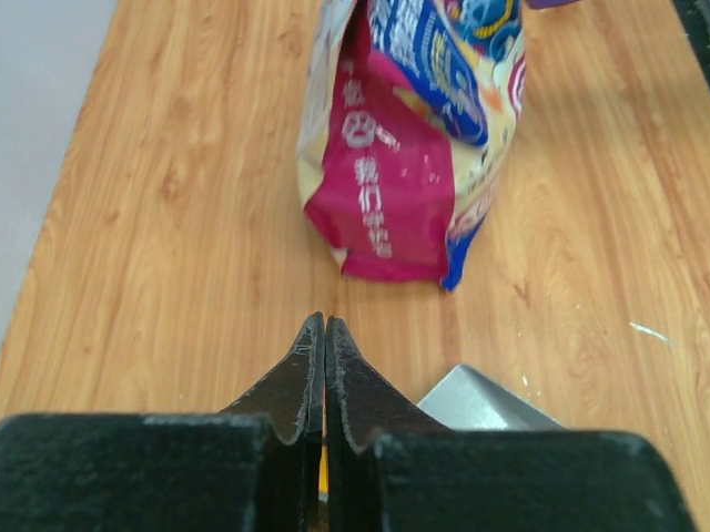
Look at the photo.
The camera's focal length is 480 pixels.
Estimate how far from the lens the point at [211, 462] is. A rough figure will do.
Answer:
3 cm
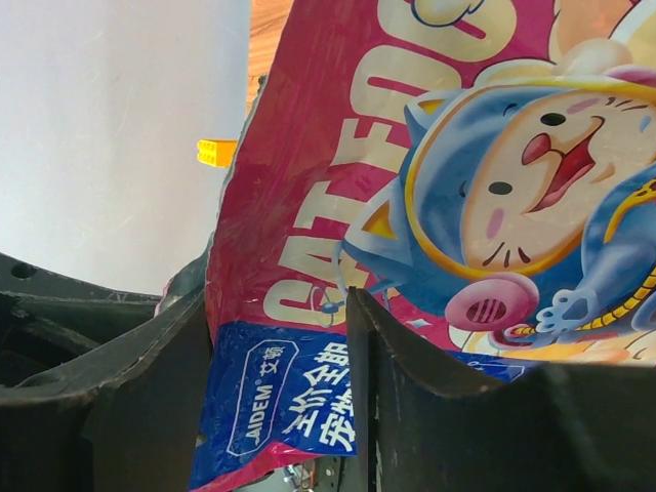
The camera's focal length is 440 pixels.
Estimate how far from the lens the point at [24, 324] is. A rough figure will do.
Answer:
16 cm
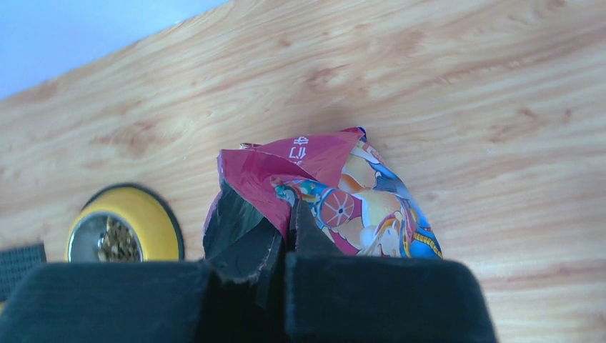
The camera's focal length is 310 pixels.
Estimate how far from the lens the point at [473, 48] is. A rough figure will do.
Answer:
36 cm
